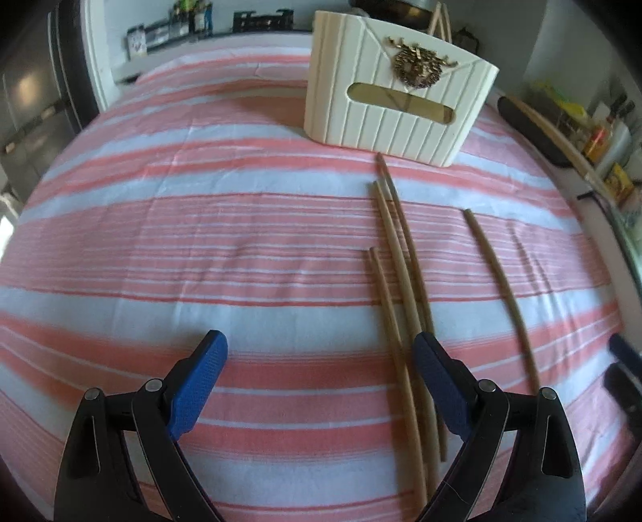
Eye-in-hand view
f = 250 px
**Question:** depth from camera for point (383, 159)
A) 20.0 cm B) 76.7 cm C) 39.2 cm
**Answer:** A

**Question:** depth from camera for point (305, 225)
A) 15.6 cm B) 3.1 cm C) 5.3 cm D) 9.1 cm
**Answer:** A

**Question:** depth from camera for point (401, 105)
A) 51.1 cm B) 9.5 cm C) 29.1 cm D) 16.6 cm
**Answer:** D

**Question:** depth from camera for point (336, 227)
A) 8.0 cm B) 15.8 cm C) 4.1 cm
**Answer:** B

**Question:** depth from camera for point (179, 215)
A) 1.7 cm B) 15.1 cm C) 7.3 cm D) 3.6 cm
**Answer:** B

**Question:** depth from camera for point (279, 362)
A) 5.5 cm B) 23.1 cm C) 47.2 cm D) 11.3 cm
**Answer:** D

